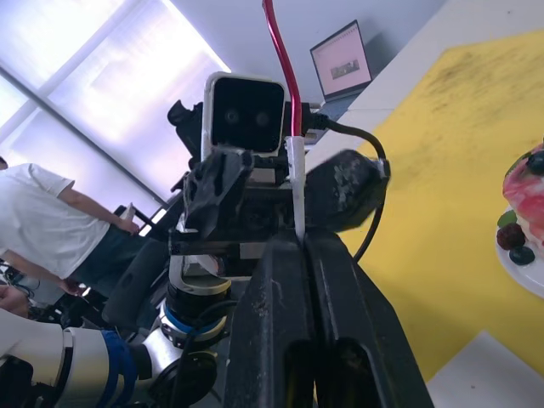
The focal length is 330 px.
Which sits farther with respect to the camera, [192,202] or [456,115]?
[456,115]

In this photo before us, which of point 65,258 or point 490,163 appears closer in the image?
point 490,163

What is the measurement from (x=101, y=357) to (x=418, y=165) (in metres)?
0.388

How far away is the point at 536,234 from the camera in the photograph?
203 mm

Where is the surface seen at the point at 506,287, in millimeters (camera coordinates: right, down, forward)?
(169, 62, 237)

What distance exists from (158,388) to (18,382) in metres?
0.118

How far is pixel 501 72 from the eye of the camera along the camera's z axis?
0.410 m

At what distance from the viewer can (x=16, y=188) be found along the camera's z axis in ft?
4.062

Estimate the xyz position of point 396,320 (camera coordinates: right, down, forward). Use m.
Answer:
(0.024, 0.023, 0.064)

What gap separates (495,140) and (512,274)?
6.76 inches

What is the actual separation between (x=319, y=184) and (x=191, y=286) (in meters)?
0.197

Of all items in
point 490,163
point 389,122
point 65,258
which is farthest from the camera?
point 65,258

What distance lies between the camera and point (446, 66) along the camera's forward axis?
52.0 cm

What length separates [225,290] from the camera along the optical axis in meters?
0.312

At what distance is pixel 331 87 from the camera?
127.2 centimetres

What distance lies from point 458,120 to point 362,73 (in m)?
0.758

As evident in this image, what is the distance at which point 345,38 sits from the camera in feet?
3.595

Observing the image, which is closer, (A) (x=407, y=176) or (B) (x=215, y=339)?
(B) (x=215, y=339)

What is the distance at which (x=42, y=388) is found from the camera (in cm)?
22.7

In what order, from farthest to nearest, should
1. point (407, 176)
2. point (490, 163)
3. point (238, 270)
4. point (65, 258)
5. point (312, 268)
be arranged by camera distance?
point (65, 258) → point (407, 176) → point (490, 163) → point (238, 270) → point (312, 268)

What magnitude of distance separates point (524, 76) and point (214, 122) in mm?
386

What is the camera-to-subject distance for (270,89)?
190 millimetres

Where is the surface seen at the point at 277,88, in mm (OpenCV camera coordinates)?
(3, -65, 191)
